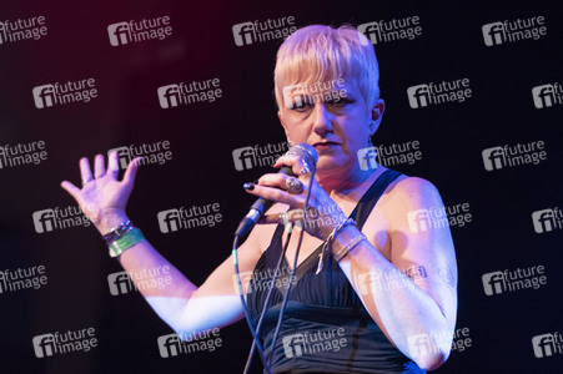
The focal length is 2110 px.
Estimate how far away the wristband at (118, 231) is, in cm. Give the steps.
Edge pixels: (104, 240), (132, 223)
Real size ≈ 5.3 cm
Size in pixels = sqrt((132 - 104)^2 + (240 - 223)^2) = 33 px
Distance = focal length * real size / size in pixels = 2110 * 5.3 / 33 = 338.9 cm
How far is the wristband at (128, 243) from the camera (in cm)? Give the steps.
Edge pixels: (108, 253), (141, 232)
Real size ≈ 6.3 cm
Size in pixels = sqrt((141 - 108)^2 + (253 - 232)^2) = 39 px
Distance = focal length * real size / size in pixels = 2110 * 6.3 / 39 = 340.8 cm
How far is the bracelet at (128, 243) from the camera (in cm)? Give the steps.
Edge pixels: (108, 253), (141, 231)
Real size ≈ 6.2 cm
Size in pixels = sqrt((141 - 108)^2 + (253 - 231)^2) = 40 px
Distance = focal length * real size / size in pixels = 2110 * 6.2 / 40 = 327.1 cm
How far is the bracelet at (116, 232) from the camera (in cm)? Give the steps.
Edge pixels: (104, 240), (132, 222)
Real size ≈ 5.3 cm
Size in pixels = sqrt((132 - 104)^2 + (240 - 222)^2) = 33 px
Distance = focal length * real size / size in pixels = 2110 * 5.3 / 33 = 338.9 cm
